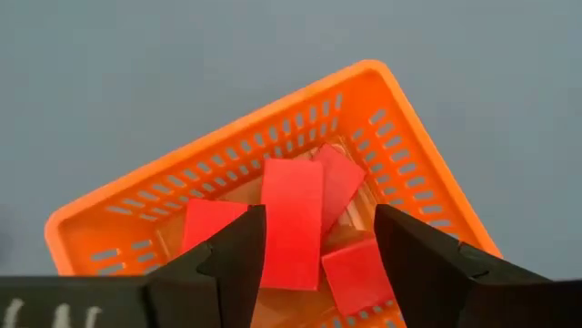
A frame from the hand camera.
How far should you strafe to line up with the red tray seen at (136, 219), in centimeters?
8.6 centimeters left.
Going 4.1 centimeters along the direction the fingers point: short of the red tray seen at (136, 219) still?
No.
